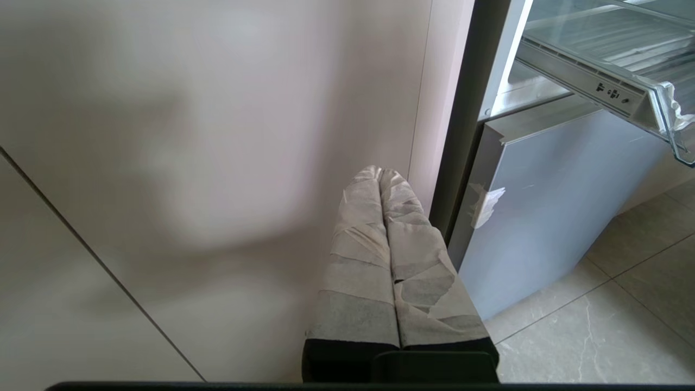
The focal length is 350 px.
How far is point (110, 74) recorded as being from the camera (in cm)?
32.1

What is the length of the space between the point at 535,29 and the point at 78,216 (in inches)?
26.35

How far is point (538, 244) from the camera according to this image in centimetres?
89.4

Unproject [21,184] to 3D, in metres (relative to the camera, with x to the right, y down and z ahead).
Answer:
(-0.314, -0.011, 0.347)

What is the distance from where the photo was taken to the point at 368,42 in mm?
417

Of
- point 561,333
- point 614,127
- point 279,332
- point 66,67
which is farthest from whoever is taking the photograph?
point 561,333

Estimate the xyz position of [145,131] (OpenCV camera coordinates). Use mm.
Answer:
(-206, -67, 367)

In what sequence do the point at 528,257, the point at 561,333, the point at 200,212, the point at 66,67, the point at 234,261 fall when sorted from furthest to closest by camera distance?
1. the point at 561,333
2. the point at 528,257
3. the point at 234,261
4. the point at 200,212
5. the point at 66,67

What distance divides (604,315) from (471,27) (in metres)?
1.17

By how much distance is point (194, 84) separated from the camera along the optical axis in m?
0.36

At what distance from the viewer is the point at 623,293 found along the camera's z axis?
1.25 m

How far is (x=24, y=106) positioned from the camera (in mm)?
308

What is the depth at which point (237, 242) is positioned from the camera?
1.743 ft

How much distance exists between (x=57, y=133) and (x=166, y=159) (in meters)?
0.10

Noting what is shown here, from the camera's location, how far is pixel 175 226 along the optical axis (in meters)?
0.46

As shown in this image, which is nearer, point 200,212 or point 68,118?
point 68,118

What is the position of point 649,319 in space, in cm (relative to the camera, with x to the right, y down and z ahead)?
(100.6, 40.7, 118.6)

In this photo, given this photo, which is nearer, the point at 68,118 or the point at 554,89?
the point at 68,118

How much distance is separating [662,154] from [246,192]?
3.297 ft

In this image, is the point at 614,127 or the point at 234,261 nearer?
the point at 234,261

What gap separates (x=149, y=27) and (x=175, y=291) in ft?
1.25

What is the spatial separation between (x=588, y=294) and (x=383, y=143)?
1141 mm

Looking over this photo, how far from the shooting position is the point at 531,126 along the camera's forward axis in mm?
568
